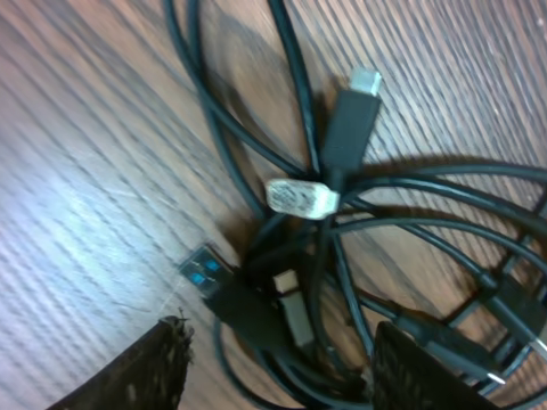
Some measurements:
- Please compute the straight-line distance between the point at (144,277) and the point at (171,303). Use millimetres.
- 14 millimetres.
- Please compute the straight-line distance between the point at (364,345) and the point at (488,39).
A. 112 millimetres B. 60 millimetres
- A.
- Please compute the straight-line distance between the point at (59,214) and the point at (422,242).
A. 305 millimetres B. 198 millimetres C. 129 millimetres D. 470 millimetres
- C.
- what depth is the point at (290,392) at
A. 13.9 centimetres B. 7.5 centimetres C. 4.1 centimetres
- A.
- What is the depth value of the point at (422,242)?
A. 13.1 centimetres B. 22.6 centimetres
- A.
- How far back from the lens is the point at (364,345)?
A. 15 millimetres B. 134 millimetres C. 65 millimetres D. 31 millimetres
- B.
